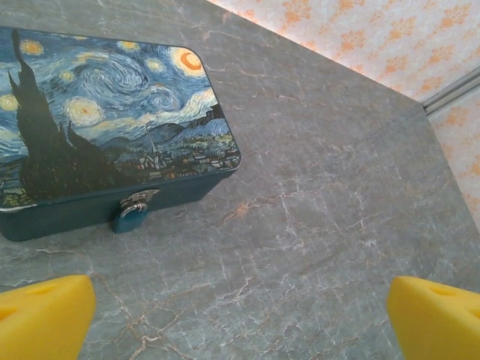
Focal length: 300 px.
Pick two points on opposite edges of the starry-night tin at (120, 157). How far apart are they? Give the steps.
True span ≈ 15.4 cm
Opposite edges: (120, 40), (120, 232)
Span in pixels = 232 − 40 = 192 px
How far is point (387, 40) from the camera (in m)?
0.59
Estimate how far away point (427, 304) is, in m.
0.07
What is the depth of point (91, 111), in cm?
19.9
